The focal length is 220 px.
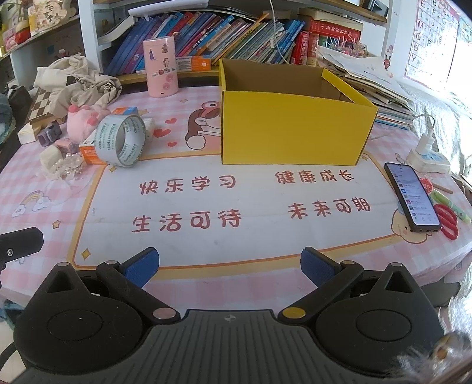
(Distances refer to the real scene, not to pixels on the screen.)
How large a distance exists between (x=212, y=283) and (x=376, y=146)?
451 millimetres

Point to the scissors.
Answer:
[447, 220]

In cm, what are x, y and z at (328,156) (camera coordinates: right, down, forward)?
(16.7, -6.6, 33.3)

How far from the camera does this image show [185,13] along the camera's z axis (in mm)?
485

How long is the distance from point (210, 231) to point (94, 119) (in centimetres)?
30.9

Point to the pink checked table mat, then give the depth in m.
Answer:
[206, 284], 0.213 m

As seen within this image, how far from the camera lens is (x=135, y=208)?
276 mm

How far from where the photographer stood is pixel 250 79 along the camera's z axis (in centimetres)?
42.9

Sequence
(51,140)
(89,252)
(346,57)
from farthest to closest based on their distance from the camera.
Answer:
(346,57) → (51,140) → (89,252)

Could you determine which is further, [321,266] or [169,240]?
[169,240]

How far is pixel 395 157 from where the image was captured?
389mm

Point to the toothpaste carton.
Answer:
(91, 153)

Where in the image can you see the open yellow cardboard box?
(292, 129)

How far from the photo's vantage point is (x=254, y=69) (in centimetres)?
41.3

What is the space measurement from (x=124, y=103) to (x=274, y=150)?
452 millimetres

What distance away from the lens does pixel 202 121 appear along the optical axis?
0.434 metres

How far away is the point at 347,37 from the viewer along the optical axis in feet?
1.788

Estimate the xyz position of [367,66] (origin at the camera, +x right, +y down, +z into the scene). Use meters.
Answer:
(0.473, -0.440, 0.538)

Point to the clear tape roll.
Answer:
[123,141]

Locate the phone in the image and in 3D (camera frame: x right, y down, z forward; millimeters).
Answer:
(412,198), at (320, 2, 284)

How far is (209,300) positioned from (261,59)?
704 millimetres

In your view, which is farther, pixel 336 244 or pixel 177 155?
pixel 177 155

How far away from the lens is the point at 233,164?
34.0 centimetres
